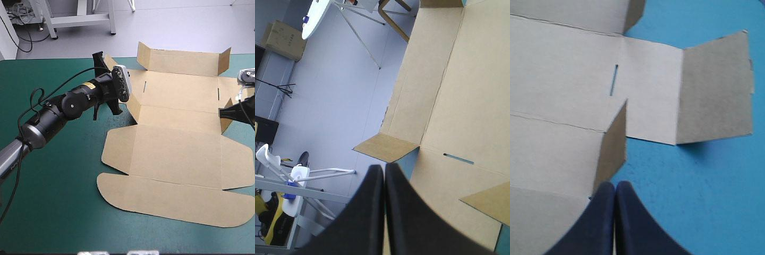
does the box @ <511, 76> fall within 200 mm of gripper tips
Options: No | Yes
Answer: No
